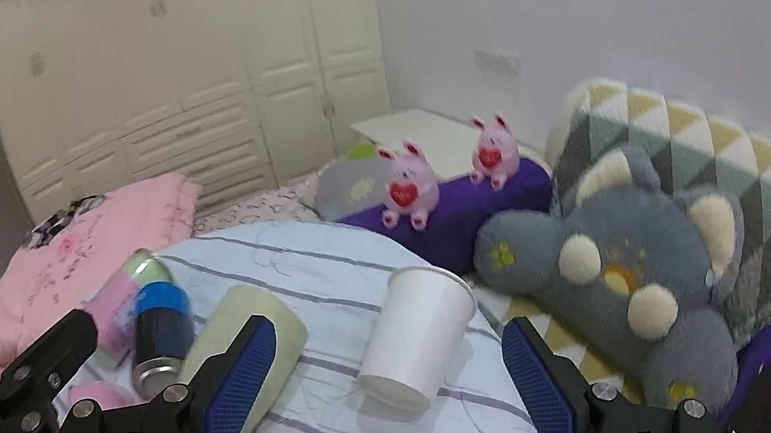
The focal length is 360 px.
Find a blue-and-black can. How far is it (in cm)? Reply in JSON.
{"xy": [165, 334], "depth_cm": 23.9}
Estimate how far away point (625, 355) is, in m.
0.497
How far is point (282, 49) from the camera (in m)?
1.660
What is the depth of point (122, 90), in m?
1.346
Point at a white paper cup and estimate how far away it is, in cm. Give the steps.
Pixel: (429, 306)
Edge pixels: (375, 322), (453, 349)
Size in pixels = √((453 - 375)² + (349 - 322)²) = 83 px
Actual size ≈ 5.6 cm
Distance from the camera = focal length · actual size / size in pixels = 360 · 5.6 / 83 = 24.3 cm
